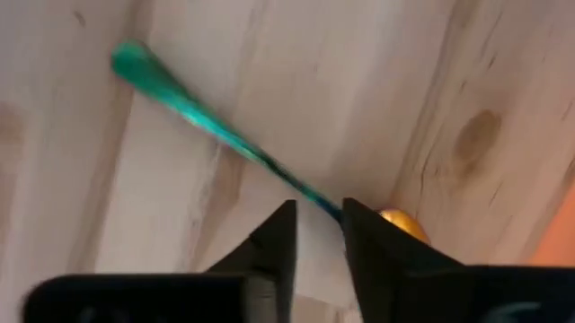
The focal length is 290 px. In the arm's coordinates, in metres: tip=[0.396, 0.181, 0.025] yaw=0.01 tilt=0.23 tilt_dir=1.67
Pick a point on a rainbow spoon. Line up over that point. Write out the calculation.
Rainbow spoon: at (225, 135)
Where the gripper would land: (317, 196)
Gap right in the picture ≈ -0.040 m
Gap up in the picture ≈ 0.028 m
Picture right, in the arm's axes = (cos(yaw), sin(yaw)) = (cos(0.01), sin(0.01)) = (1.000, 0.010)
Picture up, in the arm's axes = (-sin(yaw), cos(yaw)) = (-0.010, 1.000)
Move = gap right × picture right + gap up × picture up = -0.040 × (1.000, 0.010) + 0.028 × (-0.010, 1.000) = (-0.040, 0.028) m
Goal = tip + move = (0.396, 0.181) + (-0.040, 0.028) = (0.356, 0.209) m
Length of the move = √((-0.040)² + 0.028²) = 0.049 m
Lined up already (within 0.02 m)? 0.049 ≥ 0.02, so no
